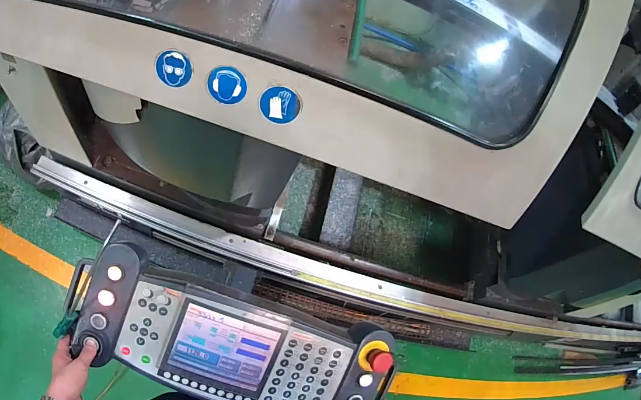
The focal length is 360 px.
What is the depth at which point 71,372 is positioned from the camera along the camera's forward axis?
0.405 metres

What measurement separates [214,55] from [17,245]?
62.24 inches

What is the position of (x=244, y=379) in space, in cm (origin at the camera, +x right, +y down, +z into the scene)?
(-11.2, 31.0, 55.0)

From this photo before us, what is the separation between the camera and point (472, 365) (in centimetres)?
175.5

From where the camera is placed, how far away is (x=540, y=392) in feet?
5.729

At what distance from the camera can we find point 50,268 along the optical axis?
48.54 inches

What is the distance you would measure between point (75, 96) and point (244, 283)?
76.5 centimetres

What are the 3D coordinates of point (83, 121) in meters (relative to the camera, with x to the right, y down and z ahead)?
(-0.765, -0.244, 0.967)

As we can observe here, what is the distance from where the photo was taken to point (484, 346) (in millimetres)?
1805

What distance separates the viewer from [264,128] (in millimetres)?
412

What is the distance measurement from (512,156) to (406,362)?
1.460 meters

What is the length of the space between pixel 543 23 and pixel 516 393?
201.0cm

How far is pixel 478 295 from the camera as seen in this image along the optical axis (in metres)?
1.283

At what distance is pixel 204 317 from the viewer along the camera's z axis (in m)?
0.541

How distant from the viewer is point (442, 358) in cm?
168.0

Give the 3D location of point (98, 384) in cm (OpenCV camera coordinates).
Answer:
(-84.6, 80.9, 113.6)
